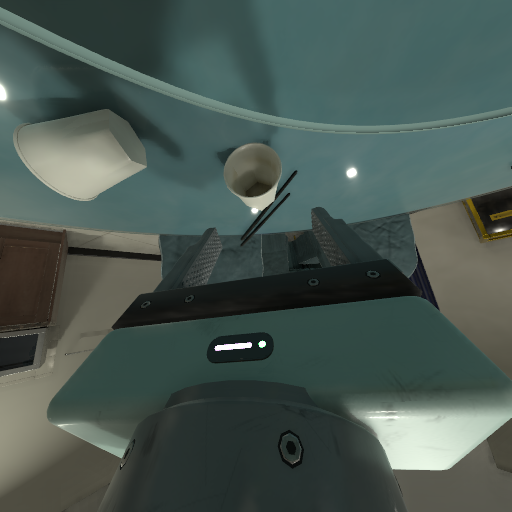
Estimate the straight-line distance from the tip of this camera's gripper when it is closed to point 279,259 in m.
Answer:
1.956

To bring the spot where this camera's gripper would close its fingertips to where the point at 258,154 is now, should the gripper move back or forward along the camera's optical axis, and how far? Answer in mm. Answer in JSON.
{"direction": "forward", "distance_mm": 40}

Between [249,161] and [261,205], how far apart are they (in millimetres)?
58

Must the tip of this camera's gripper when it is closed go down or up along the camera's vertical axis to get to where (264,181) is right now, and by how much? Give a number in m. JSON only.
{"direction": "up", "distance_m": 0.083}

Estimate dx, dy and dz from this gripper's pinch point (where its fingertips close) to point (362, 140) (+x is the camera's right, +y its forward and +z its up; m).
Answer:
(0.125, 0.042, 0.117)

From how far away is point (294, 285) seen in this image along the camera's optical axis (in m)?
0.069

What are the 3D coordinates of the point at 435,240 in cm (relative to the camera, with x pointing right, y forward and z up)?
(203.2, 204.9, 17.5)

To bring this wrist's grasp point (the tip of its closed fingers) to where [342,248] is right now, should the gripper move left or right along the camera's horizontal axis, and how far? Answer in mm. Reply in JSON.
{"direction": "right", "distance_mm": 41}

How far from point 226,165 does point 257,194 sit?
7.3 cm

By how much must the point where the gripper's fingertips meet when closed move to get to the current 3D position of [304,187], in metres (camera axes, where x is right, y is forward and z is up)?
(0.074, 0.123, 0.089)

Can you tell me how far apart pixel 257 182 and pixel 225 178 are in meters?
0.080

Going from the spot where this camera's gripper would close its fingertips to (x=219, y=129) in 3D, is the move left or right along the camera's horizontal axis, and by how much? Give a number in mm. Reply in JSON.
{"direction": "left", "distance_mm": 46}

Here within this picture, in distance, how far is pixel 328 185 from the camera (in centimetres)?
30.9

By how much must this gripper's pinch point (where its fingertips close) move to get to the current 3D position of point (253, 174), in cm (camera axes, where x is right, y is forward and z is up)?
(-1.1, 7.5, 8.9)

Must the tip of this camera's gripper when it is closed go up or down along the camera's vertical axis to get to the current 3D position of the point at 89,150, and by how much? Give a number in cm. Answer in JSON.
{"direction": "up", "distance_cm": 5.8}

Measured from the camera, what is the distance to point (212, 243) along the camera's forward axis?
0.169 meters

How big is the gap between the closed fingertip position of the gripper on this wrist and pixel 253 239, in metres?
0.581

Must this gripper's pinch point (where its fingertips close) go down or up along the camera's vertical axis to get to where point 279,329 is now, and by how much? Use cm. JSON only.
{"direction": "down", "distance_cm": 4.9}

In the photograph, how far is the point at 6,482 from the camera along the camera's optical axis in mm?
1562

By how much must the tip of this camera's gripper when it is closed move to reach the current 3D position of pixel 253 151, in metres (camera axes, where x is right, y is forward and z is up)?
(-0.011, 0.036, 0.100)
